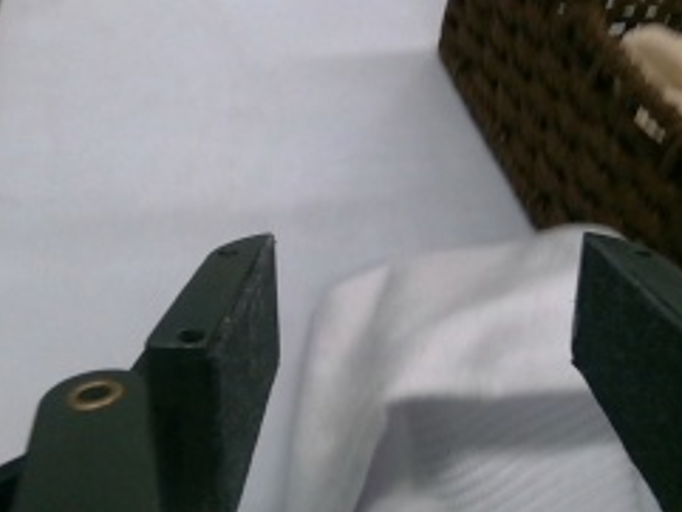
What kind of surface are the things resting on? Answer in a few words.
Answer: A plain, pale flat surface
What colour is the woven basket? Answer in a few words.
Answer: Dark brown
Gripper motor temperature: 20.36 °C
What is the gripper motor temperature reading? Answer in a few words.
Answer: 20.36 °C
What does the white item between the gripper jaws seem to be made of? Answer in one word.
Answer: Fabric
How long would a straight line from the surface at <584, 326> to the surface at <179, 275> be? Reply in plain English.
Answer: Roughly 0.14 m.
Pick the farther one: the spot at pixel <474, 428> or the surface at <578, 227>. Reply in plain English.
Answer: The surface at <578, 227> lies farther out.
